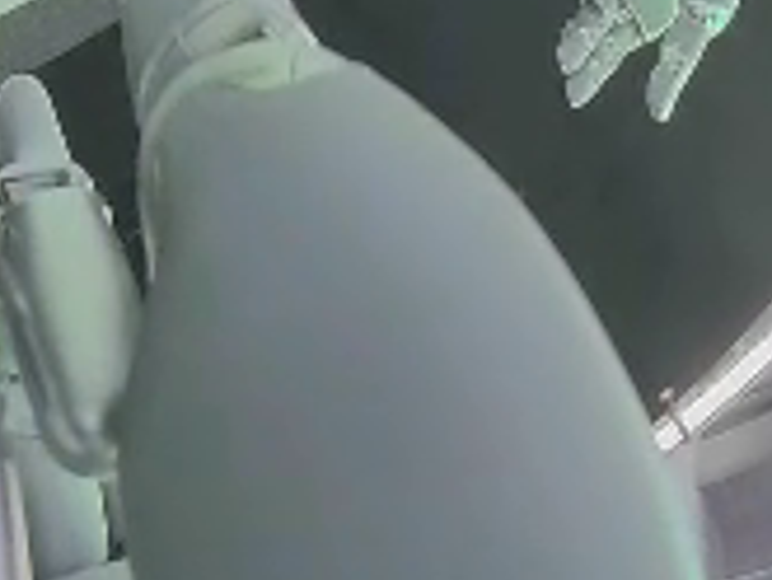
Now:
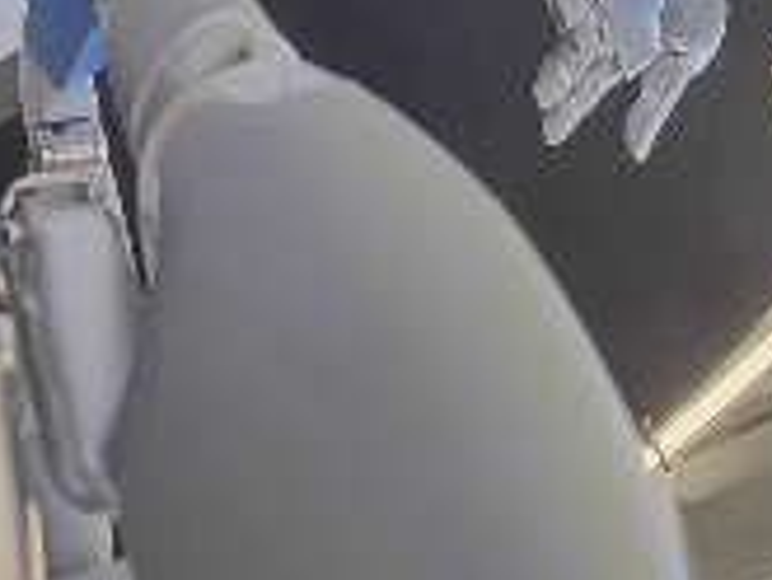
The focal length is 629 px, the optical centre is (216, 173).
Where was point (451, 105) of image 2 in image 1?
[472, 70]
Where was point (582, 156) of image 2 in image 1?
[605, 118]
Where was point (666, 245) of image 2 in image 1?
[687, 212]
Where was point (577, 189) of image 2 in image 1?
[600, 153]
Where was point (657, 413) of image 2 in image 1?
[678, 386]
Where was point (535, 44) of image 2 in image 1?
[557, 7]
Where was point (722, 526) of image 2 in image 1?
[743, 505]
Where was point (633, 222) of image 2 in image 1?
[656, 188]
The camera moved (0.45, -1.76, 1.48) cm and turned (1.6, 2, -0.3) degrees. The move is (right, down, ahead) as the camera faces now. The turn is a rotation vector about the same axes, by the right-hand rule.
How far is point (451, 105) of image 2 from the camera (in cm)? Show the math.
Match in image 1: (472, 70)
Lens distortion: too large to triangulate
Depth ≈ 100.7 cm
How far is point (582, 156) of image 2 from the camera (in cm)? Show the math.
Match in image 1: (605, 118)
Lens distortion: too large to triangulate
Depth ≈ 99.2 cm
